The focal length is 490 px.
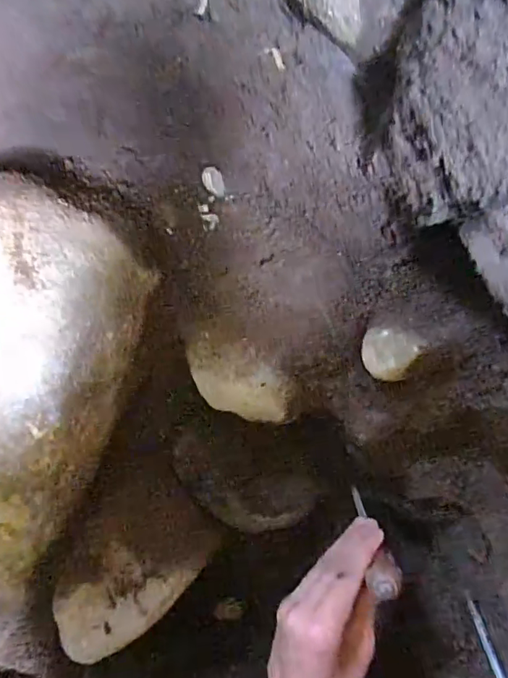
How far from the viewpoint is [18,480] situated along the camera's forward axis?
38.6cm

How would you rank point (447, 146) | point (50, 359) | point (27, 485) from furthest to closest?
1. point (27, 485)
2. point (50, 359)
3. point (447, 146)

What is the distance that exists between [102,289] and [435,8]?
0.28 meters

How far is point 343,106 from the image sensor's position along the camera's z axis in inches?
15.42

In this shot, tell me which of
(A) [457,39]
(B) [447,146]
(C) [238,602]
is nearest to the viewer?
(A) [457,39]

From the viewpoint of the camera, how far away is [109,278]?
38.9 centimetres

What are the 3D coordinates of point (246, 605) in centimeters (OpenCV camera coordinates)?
(-0.9, 30.3, 56.1)

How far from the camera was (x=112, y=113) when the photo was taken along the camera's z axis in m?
0.47

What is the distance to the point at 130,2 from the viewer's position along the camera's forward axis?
15.87 inches

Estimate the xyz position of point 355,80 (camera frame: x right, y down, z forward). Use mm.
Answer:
(78, -199, 379)

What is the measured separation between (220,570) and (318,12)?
55.0 centimetres

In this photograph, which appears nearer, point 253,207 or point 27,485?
point 27,485

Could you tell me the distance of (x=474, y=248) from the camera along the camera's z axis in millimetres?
308

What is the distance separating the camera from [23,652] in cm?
45.0

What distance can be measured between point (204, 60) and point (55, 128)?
0.514ft

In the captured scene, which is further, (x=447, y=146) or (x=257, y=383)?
(x=257, y=383)

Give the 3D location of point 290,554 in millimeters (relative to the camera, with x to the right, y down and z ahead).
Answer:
(43, 256, 586)

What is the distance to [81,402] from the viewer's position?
15.90 inches

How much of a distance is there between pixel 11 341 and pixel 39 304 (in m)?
0.03

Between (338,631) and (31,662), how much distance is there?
30.4 cm

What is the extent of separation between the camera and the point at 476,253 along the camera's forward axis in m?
0.31

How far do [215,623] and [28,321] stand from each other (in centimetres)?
39.9

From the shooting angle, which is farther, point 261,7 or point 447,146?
point 261,7
